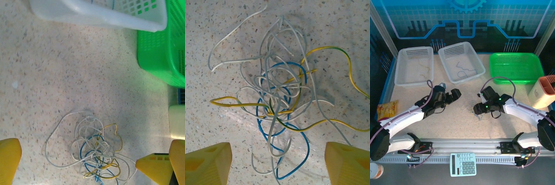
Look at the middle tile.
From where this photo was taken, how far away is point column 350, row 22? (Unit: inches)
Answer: Estimated at 5.4 inches.
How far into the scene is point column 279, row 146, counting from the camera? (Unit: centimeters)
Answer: Somewhere near 16.3 centimeters.
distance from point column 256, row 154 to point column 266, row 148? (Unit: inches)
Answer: Estimated: 0.7 inches.
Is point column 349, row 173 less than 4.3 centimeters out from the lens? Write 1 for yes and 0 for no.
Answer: 0
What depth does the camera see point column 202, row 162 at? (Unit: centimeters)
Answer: The depth is 6.8 centimeters.
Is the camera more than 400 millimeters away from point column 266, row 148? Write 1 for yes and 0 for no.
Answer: 0
